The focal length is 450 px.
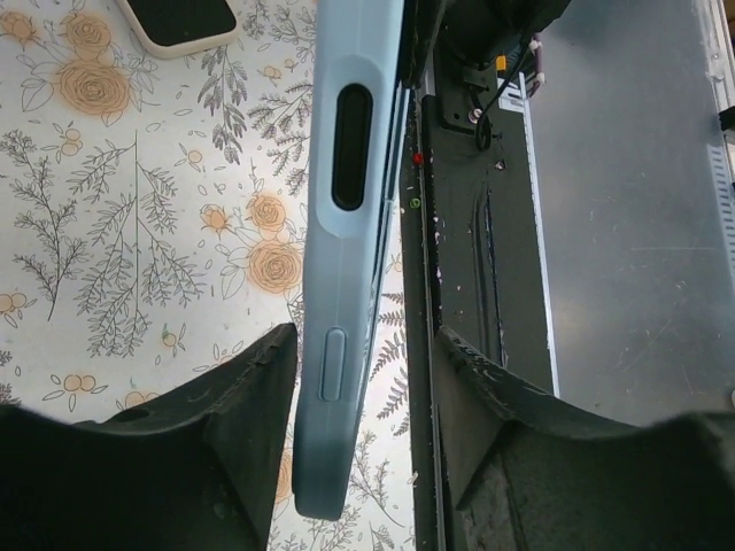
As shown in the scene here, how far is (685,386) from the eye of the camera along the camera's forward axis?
501mm

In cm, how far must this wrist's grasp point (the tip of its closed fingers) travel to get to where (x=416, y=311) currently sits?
23.7

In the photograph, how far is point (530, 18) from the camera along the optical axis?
36.7 centimetres

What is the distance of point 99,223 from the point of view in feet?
0.947

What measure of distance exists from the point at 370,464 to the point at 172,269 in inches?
7.88

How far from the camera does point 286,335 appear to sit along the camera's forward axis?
13.0 centimetres

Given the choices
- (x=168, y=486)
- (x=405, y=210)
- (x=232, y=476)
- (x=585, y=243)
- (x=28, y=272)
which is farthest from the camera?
(x=585, y=243)

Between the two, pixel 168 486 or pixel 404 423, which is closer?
pixel 168 486

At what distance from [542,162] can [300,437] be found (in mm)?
455

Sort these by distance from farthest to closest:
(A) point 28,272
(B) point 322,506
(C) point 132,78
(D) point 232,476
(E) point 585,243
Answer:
(E) point 585,243, (C) point 132,78, (A) point 28,272, (B) point 322,506, (D) point 232,476

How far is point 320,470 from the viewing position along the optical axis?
0.098 meters

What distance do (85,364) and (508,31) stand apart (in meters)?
0.422

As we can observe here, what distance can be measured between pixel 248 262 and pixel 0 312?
0.147 m

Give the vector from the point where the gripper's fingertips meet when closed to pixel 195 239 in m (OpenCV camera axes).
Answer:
(-0.119, -0.048, 0.163)

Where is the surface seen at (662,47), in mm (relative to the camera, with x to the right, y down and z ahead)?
(409, -324, 619)

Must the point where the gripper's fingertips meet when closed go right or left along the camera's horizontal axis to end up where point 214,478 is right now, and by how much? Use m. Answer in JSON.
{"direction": "left", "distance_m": 0.021}

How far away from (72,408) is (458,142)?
372 millimetres

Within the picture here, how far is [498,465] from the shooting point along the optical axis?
70 millimetres

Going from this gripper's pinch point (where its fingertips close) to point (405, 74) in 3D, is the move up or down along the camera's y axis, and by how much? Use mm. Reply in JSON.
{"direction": "up", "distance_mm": 65}

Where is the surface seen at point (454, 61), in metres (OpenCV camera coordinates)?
(0.083, -0.213, 0.434)

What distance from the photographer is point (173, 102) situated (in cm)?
32.4

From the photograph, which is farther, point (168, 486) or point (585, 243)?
point (585, 243)

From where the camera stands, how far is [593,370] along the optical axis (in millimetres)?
445

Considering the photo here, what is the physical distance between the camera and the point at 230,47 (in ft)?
1.150

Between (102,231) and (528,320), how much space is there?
356 mm

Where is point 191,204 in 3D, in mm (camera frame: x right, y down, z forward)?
(-126, -53, 315)

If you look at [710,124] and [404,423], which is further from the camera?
[710,124]
